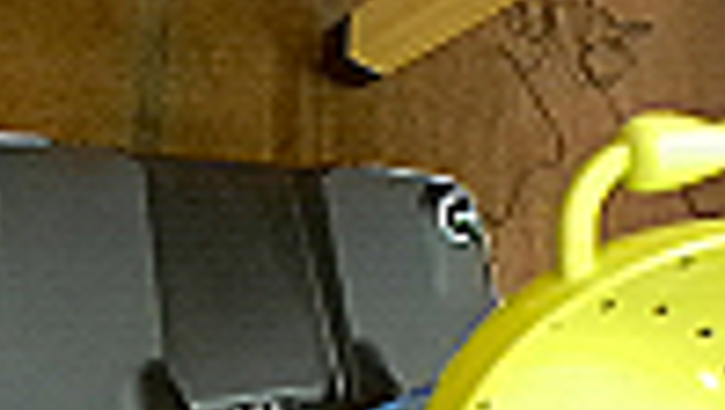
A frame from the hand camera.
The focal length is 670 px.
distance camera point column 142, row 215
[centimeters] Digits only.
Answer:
53.7
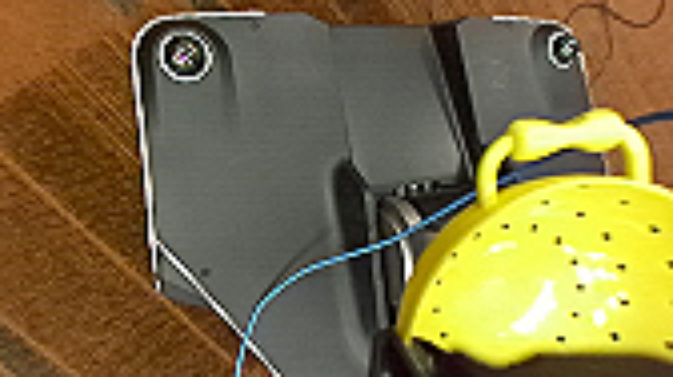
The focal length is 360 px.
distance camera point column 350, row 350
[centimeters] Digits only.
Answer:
38.9
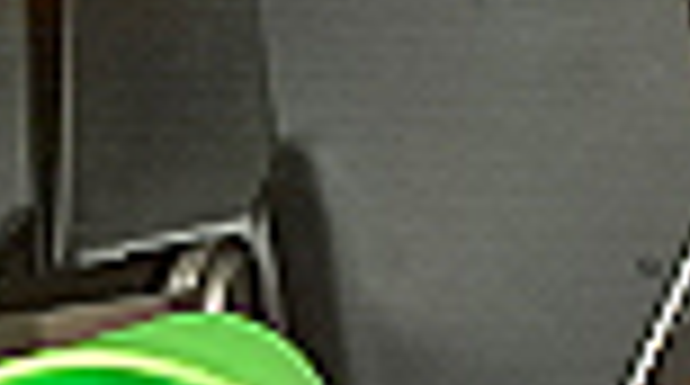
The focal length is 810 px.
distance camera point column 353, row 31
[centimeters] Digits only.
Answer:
44.4
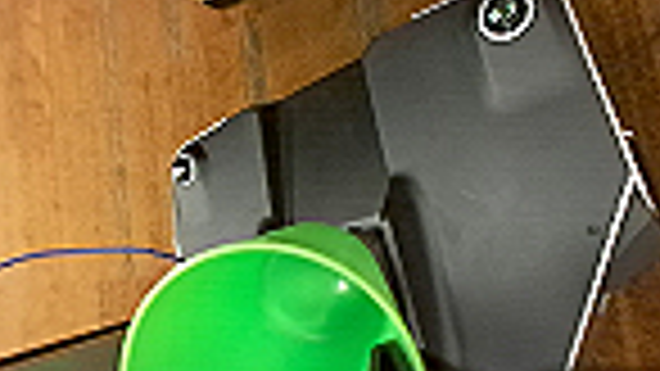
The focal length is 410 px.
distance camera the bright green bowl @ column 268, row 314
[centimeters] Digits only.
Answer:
17.0
